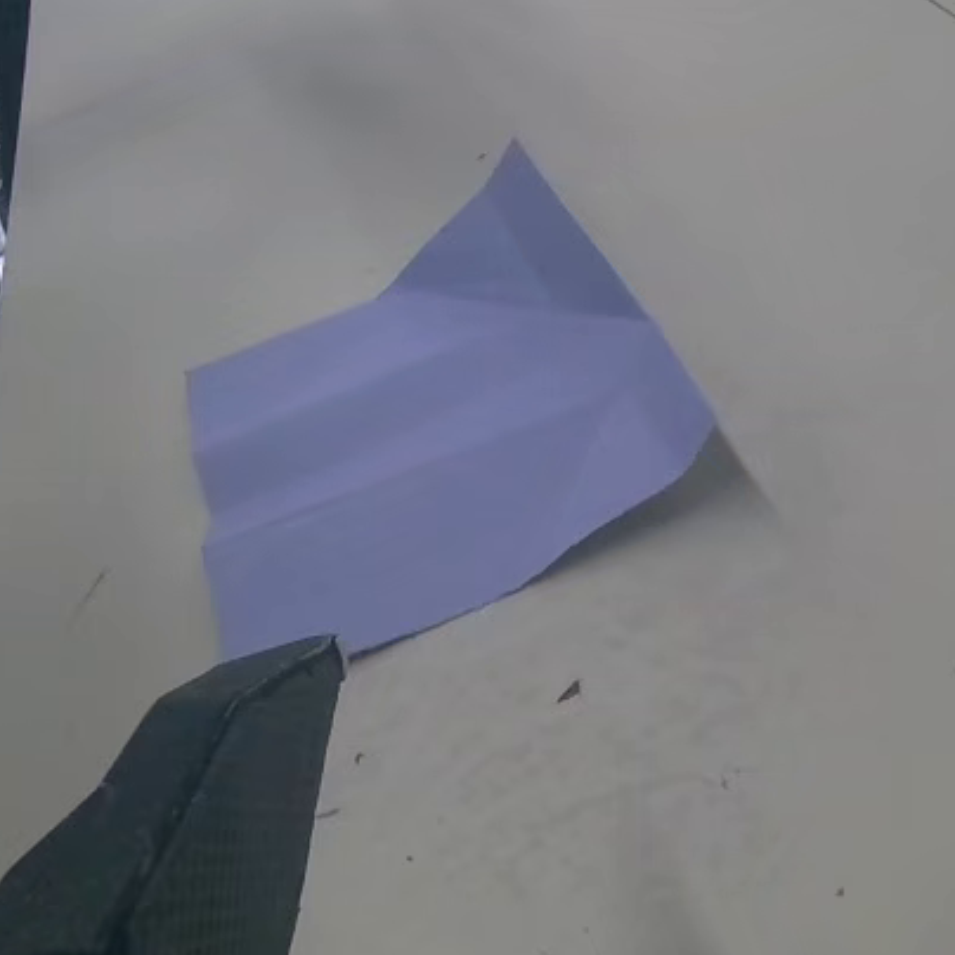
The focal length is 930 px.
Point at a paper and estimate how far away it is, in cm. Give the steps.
Position in the image: (403, 457)
Edges: (211, 585), (625, 291)
Size in pixels = √((625 − 211)² + (585 − 291)²) = 508 px
Actual size ≈ 13.3 cm
Depth = focal length × actual size / size in pixels = 930 × 13.3 / 508 = 24.3 cm
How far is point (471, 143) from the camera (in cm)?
32.5
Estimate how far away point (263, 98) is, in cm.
39.2
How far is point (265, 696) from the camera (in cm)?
7.9
